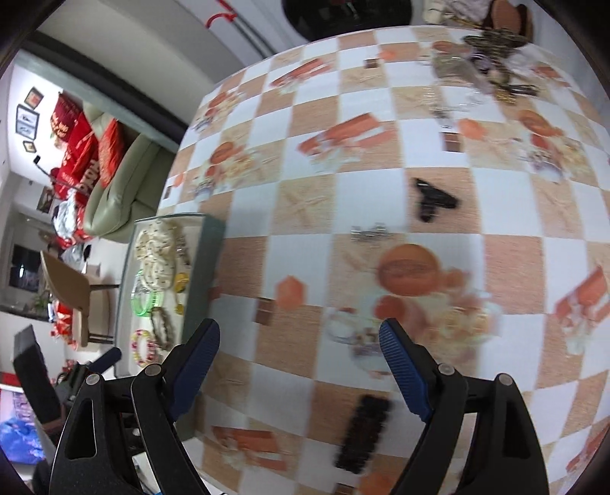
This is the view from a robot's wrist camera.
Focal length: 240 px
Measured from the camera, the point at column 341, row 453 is 145 mm away.
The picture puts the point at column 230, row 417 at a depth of 209 mm.
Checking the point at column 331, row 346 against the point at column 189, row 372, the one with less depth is the point at column 189, row 372.
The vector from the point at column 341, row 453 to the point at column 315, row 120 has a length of 347 mm.
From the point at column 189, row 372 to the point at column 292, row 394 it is 140 mm.
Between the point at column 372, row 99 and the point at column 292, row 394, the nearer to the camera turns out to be the point at column 292, row 394.
